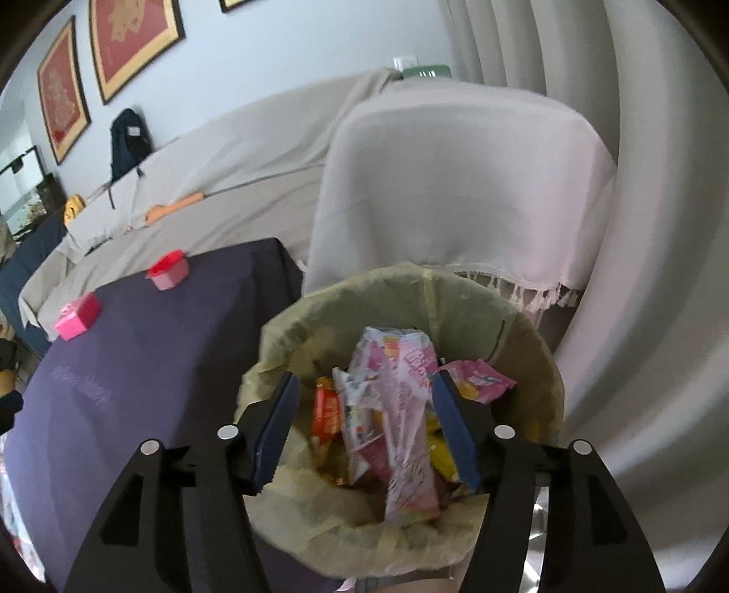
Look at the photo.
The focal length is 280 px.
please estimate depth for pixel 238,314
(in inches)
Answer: 10.9 in
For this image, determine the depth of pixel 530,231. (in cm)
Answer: 25.9 cm
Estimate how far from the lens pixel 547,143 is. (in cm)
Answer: 19.2 cm
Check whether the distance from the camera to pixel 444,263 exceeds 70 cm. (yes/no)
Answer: no
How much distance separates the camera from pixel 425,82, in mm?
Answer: 519 mm
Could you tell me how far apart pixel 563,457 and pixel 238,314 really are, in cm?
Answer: 29.4 cm
